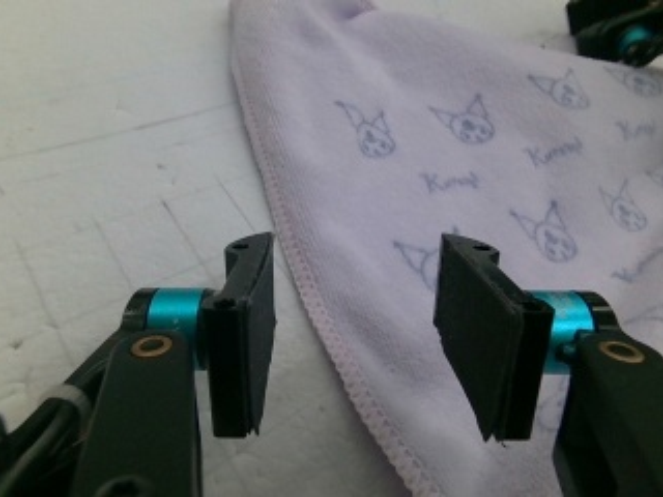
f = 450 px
The towel located at column 496, row 133 — depth?
A: 5 centimetres
B: 10 centimetres
C: 2 centimetres
D: 20 centimetres
D
depth from camera for the spot at column 405, row 332
A: 11 centimetres
B: 28 centimetres
C: 18 centimetres
A
Give the depth of the spot at column 479, row 301 relative to the camera.
A: 4 centimetres
B: 8 centimetres
B
The spot at column 231, row 421 vs the spot at column 175, row 237: is the first one nearer the camera?
A: No
B: Yes
B
Out of the spot at column 69, row 355 and the spot at column 550, row 92, which is closer in?
A: the spot at column 69, row 355
B: the spot at column 550, row 92
A
How far does the spot at column 131, row 117 lie from the point of view of this shot?
A: 30 centimetres
B: 7 centimetres
C: 15 centimetres
C
